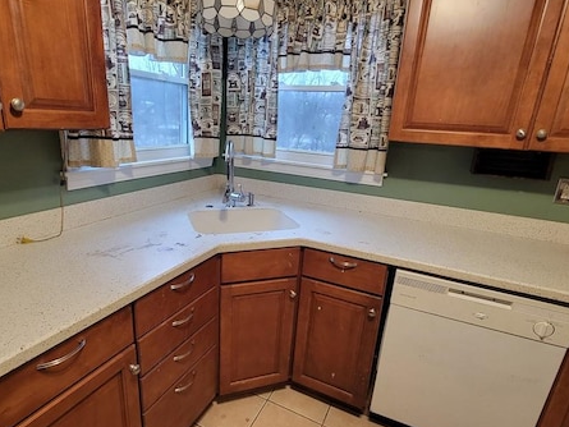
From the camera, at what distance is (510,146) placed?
1404 mm

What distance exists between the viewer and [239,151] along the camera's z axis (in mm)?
2126

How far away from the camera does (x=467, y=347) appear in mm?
1356

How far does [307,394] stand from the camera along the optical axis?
1.80m

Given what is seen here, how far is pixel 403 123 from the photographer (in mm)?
1549

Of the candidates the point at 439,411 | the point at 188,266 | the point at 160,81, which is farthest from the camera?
the point at 160,81

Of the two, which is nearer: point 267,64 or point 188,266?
point 188,266

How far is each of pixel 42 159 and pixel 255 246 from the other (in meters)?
0.92

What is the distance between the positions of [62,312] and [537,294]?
1505 millimetres

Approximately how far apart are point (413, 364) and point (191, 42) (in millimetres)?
1892

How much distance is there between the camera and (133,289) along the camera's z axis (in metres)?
0.98

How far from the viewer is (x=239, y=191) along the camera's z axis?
6.67ft

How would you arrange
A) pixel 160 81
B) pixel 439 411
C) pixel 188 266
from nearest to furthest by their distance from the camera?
pixel 188 266 < pixel 439 411 < pixel 160 81

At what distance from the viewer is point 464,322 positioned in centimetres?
134

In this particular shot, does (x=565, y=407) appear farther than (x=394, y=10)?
No

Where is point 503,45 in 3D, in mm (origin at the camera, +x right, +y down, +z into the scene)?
(833, -645, 1348)

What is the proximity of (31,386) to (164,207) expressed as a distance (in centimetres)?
116

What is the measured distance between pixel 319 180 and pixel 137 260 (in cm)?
121

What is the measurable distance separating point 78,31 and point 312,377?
5.73ft

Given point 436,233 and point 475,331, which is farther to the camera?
point 436,233

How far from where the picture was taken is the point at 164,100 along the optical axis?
1.85m

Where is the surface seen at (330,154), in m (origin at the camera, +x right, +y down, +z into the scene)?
(0.27, -0.36, 2.03)

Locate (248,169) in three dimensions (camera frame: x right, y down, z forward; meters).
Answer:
(-0.24, -0.29, 2.22)
